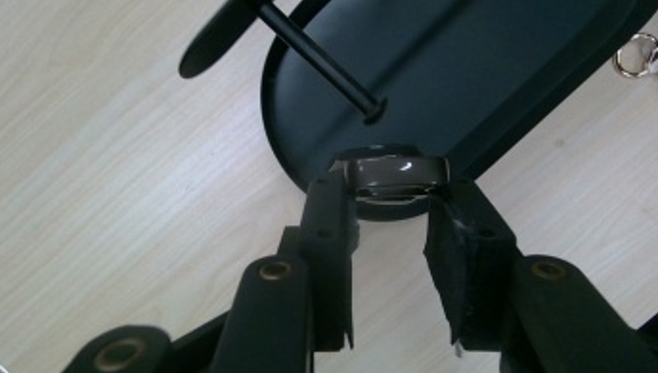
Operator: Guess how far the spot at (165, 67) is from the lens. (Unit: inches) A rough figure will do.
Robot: 11 in
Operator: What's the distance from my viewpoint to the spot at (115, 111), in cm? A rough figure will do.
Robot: 28 cm
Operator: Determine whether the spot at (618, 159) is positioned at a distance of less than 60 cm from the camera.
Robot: yes
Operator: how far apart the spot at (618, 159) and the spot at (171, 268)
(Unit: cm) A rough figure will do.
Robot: 33 cm
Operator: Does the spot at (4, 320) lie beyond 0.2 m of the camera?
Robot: yes
